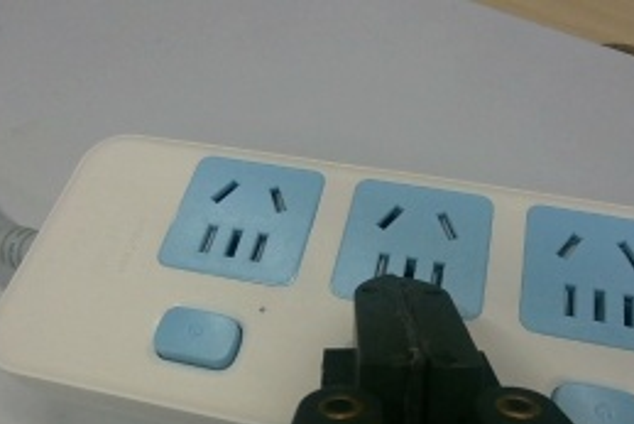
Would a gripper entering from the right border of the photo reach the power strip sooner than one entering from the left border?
No.

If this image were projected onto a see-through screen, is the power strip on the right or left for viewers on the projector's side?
Left.

